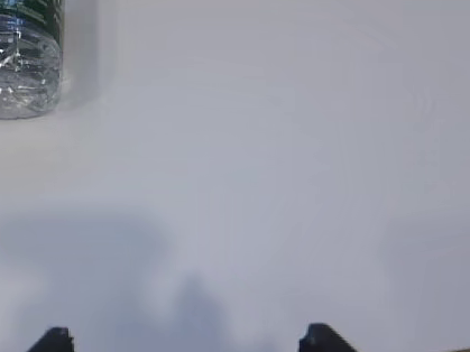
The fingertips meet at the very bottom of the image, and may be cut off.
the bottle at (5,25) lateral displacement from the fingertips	left by 8.8 centimeters
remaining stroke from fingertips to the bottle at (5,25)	20.5 centimeters
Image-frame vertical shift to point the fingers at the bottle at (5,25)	up
